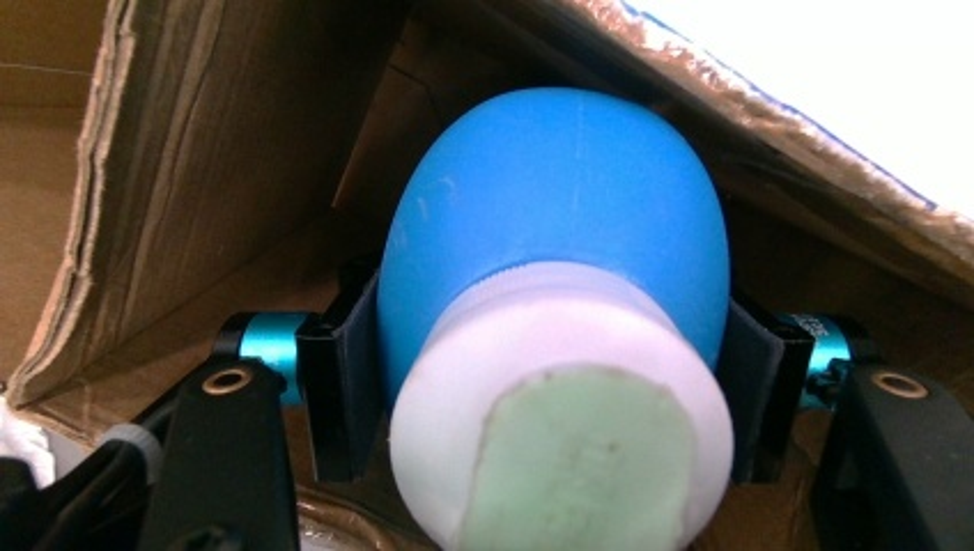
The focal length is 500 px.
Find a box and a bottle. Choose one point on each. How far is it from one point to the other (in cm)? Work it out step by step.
Box: at (256, 115), depth: about 11.3 cm
Bottle: at (563, 430), depth: about 5.2 cm
Offset in the image plane: about 8.0 cm
Depth offset = 11.3 - 5.2 = 6.1 cm
Distance = sqrt(offset in the image plane^2 + depth offset^2) = sqrt(8.0^2 + 6.1^2) = 10.1 cm
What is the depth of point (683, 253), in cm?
8.0
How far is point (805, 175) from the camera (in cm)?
6.9
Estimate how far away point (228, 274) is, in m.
0.14
